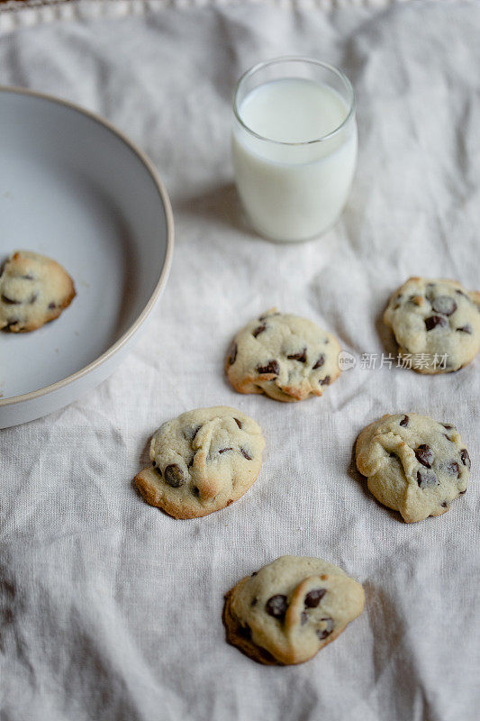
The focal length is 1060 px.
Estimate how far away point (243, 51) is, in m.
0.66
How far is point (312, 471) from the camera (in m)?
0.53
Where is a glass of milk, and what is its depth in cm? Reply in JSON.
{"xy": [293, 146], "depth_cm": 54.9}
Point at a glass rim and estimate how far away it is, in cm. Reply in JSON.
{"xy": [310, 62], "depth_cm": 58.5}
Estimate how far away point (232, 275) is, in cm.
59.5
